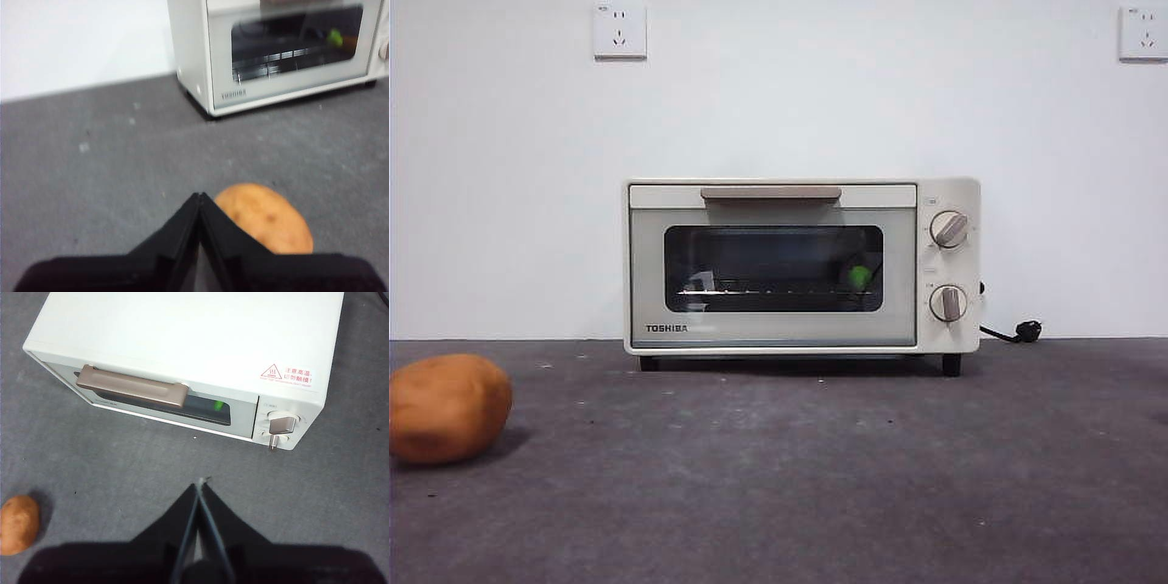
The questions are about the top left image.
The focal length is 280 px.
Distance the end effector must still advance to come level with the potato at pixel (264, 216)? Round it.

roughly 7 centimeters

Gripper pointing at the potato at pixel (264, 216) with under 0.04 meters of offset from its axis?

no

